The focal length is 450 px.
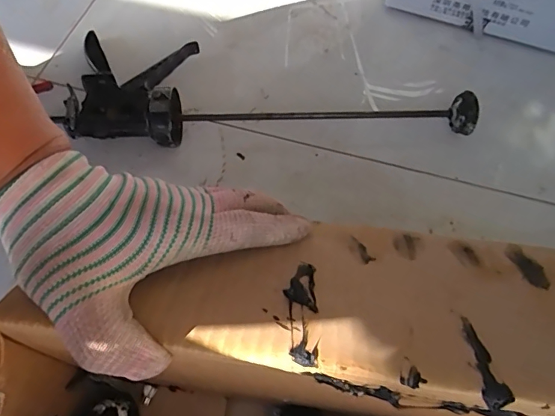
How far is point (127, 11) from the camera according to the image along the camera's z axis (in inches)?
23.63

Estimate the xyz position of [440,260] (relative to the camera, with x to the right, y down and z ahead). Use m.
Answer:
(0.103, 0.033, 0.284)

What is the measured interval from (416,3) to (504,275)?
46.0 cm

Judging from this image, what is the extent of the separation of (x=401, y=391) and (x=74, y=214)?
0.19 metres

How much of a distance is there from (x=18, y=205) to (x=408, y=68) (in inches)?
24.18

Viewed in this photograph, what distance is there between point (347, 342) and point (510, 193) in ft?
1.18

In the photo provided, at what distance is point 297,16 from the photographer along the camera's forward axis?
62.8cm

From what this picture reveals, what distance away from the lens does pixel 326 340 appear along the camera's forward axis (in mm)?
224

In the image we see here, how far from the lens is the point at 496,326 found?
0.24 meters

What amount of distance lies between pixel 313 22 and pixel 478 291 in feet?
1.57

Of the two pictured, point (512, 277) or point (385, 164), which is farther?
point (385, 164)

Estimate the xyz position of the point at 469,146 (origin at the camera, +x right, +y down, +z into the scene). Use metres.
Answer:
(0.226, -0.073, 0.527)

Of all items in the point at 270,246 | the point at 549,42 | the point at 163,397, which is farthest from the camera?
the point at 549,42

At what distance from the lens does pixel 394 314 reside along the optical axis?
9.46 inches

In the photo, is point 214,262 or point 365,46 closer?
point 214,262

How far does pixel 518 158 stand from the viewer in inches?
20.29

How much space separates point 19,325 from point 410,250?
22.8 cm

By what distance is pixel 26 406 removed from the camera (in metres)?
0.28

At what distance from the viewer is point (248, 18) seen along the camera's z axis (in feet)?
1.99

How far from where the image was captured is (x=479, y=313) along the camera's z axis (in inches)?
9.76

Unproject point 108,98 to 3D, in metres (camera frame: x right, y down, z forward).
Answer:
(-0.188, -0.122, 0.499)

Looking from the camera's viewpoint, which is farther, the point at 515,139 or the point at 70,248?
the point at 515,139

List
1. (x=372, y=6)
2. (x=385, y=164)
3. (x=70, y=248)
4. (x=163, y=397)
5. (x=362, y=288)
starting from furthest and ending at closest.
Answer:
(x=372, y=6) → (x=385, y=164) → (x=163, y=397) → (x=362, y=288) → (x=70, y=248)
